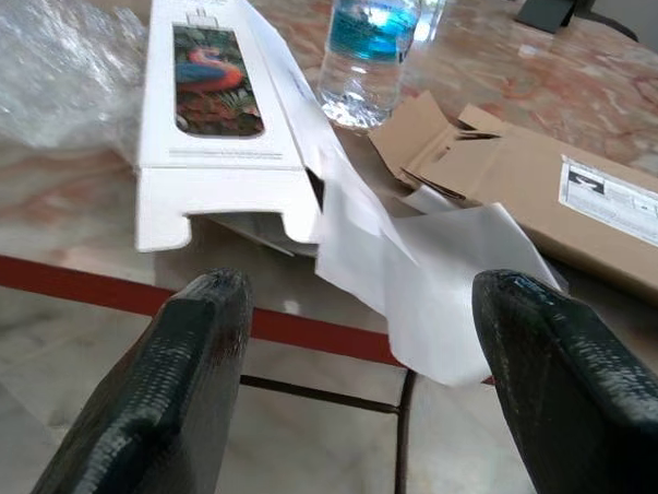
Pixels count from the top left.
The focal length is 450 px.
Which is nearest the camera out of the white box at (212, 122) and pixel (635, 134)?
The white box at (212, 122), by the look of it.

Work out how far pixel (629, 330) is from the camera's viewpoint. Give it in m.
It's 0.200 meters away.

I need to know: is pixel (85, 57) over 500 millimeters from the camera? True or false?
False.

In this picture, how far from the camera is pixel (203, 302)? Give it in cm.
The depth is 7.4 centimeters.

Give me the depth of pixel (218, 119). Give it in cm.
I'd say 20.7 centimeters.

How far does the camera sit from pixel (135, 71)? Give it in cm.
Looks like 24.1 centimeters.

